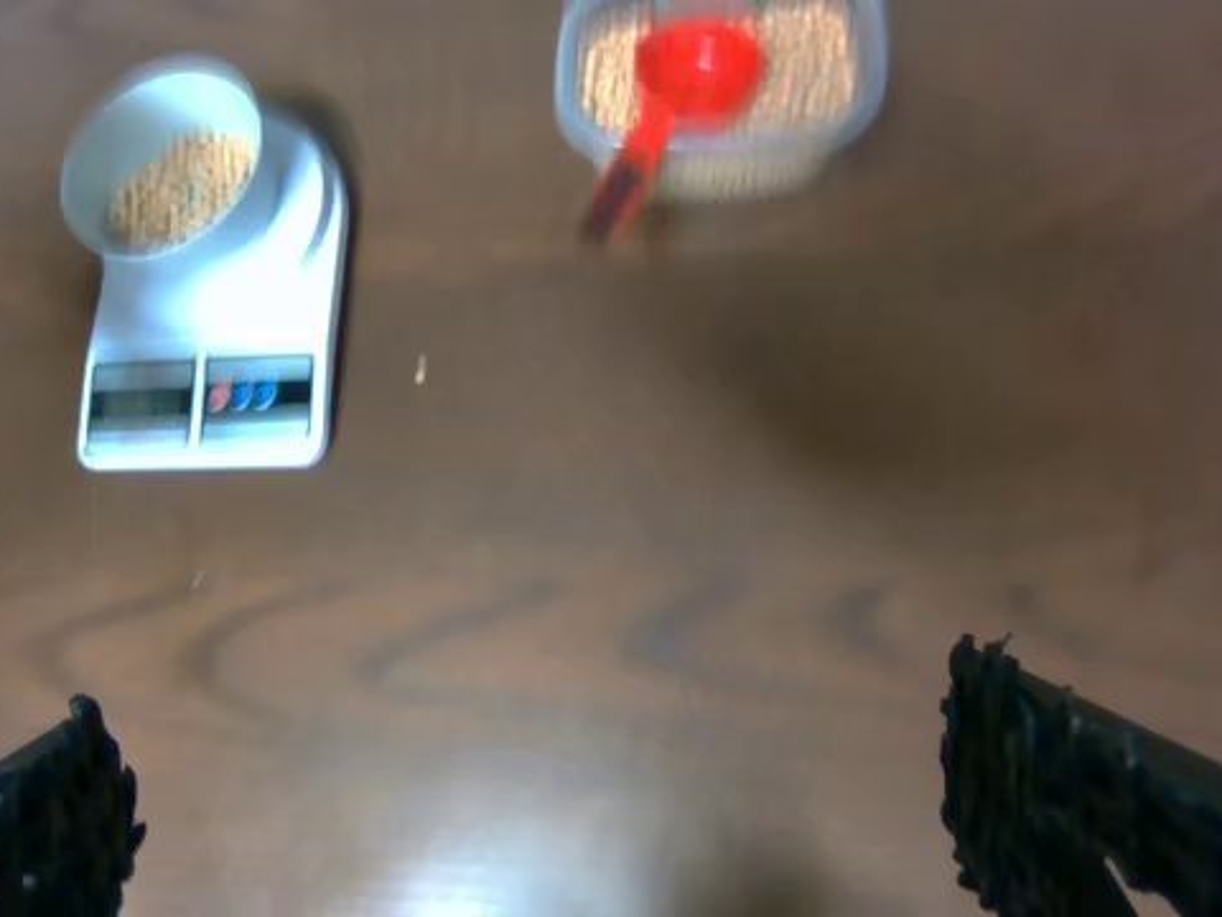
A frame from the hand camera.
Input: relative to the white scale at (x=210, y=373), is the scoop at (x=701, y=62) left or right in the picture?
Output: Right.
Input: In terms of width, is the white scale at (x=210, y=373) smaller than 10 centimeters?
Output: No.
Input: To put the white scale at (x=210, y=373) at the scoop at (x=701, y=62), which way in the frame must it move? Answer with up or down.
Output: Up.
